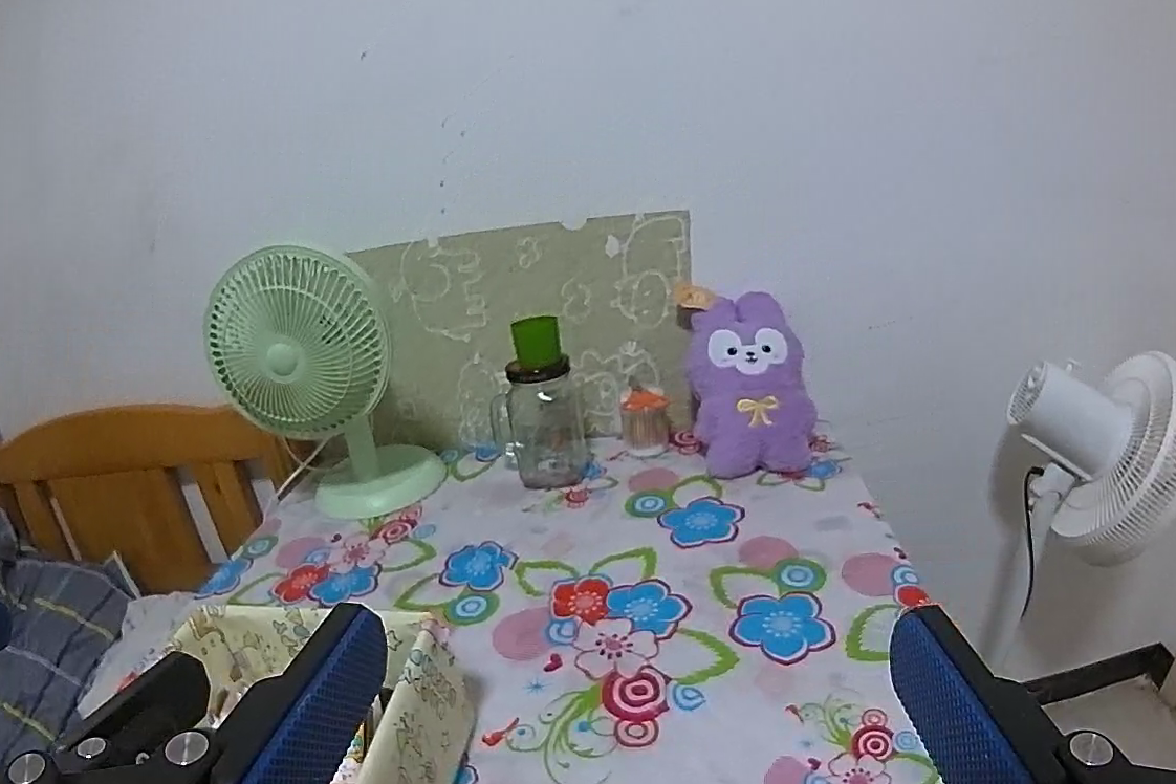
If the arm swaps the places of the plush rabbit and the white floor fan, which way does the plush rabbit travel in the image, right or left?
right
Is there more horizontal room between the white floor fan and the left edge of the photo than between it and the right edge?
yes
